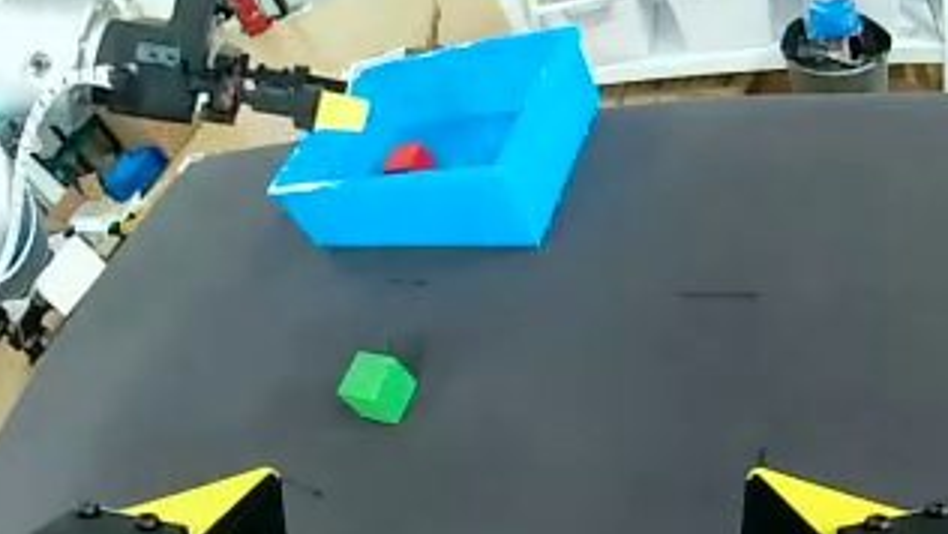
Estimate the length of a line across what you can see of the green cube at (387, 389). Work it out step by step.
True size ≈ 4.7 cm
Opposite edges: (342, 374), (416, 399)
Size in the image = sqrt((416 - 342)^2 + (399 - 374)^2) = 78 px
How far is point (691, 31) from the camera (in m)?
1.485
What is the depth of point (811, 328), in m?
0.303
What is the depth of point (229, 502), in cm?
9.0
